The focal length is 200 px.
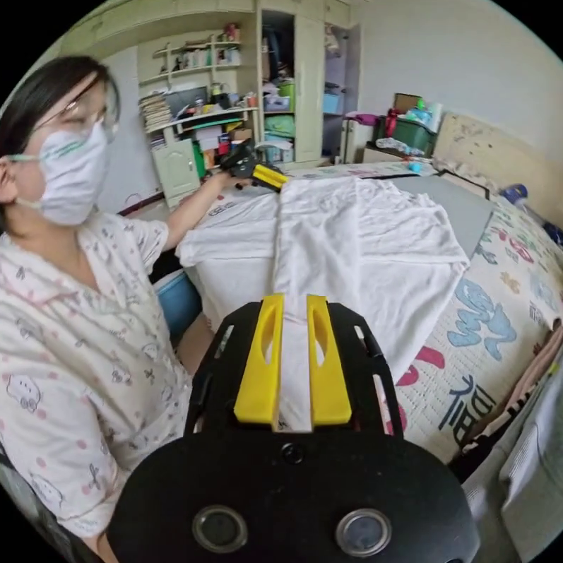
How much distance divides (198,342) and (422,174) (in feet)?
6.08

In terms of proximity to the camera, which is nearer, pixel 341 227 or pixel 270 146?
pixel 341 227

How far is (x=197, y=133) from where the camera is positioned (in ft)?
7.49

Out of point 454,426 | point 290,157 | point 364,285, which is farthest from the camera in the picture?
point 290,157

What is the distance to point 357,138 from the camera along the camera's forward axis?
2.33 meters

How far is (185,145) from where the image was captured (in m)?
2.12

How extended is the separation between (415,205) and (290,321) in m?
0.68

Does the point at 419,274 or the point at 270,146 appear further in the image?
the point at 270,146

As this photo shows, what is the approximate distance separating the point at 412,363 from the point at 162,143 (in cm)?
324.3

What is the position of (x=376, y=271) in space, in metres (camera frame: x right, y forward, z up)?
(0.190, 0.369, 0.022)

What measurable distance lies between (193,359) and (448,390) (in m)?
0.69

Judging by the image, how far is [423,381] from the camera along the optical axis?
224 millimetres

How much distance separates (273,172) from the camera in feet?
2.09

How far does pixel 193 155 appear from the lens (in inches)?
89.18

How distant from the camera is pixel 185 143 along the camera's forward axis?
2.10 metres

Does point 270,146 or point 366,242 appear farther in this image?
point 270,146

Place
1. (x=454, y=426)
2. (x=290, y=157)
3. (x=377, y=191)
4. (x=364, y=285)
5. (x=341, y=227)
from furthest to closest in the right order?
1. (x=290, y=157)
2. (x=377, y=191)
3. (x=341, y=227)
4. (x=364, y=285)
5. (x=454, y=426)

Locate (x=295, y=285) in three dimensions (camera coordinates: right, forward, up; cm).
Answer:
(2.4, 34.2, -0.7)

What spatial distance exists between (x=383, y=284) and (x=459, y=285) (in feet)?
0.72

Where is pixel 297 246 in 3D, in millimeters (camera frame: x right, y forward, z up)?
(33, 419, 74)

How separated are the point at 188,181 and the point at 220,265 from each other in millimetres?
2731

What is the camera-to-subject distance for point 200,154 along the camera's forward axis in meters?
2.50

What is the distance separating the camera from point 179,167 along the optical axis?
7.446 feet
